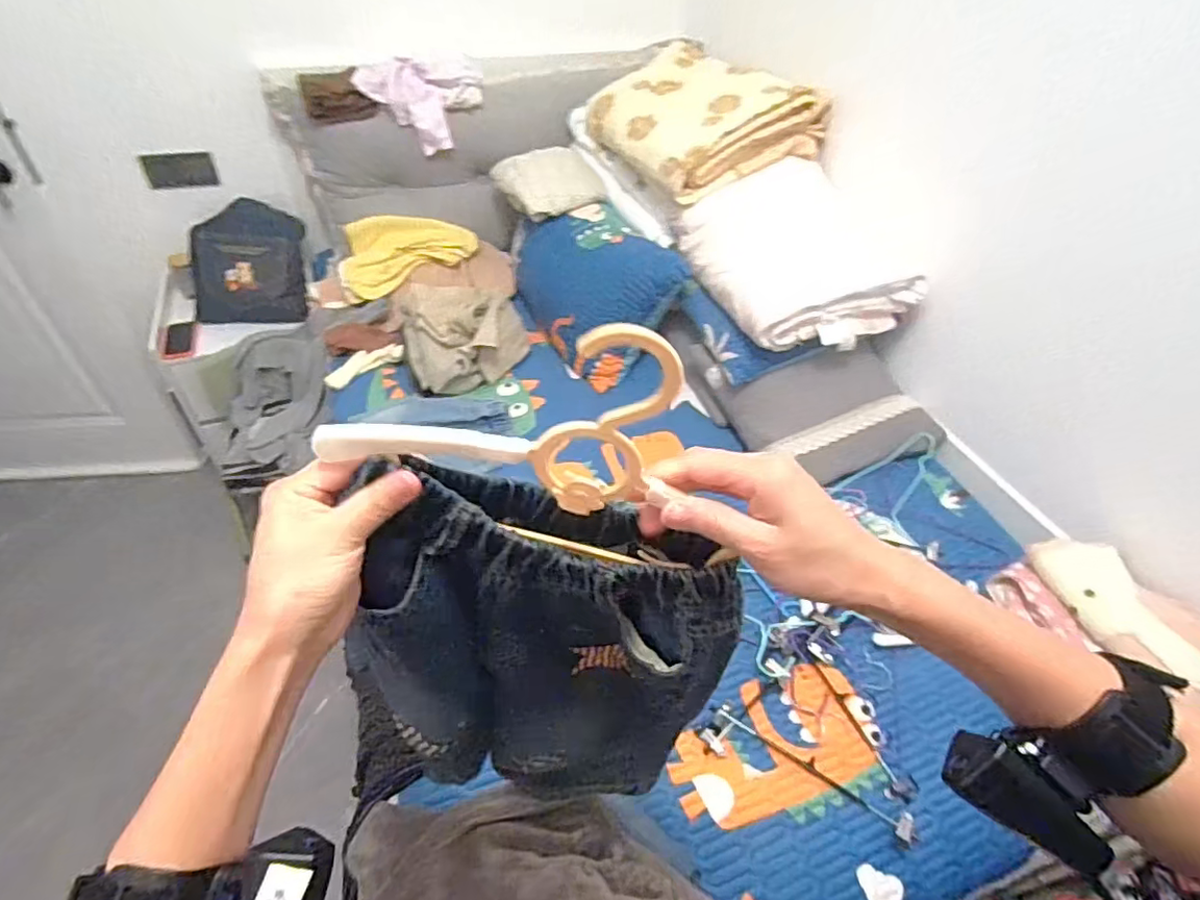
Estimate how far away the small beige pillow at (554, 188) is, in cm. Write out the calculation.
Opposite edges: (504, 196), (591, 168)
Real size ~ 23.6 cm
Apparent size = sqrt((591 - 504)**2 + (196 - 168)**2) = 91 px
Focal length ~ 620 px
Distance from the camera = focal length * real size / apparent size = 620 * 23.6 / 91 = 160.8 cm
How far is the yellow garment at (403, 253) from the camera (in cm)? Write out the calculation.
Opposite edges: (339, 283), (478, 237)
Real size ~ 39.3 cm
Apparent size = sqrt((478 - 339)**2 + (283 - 237)**2) = 146 px
Distance from the camera = focal length * real size / apparent size = 620 * 39.3 / 146 = 166.9 cm
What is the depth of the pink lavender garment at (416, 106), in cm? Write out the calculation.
Opposite edges: (350, 81), (482, 81)
Real size ~ 33.1 cm
Apparent size = 482 - 350 = 132 px
Distance from the camera = focal length * real size / apparent size = 620 * 33.1 / 132 = 155.5 cm
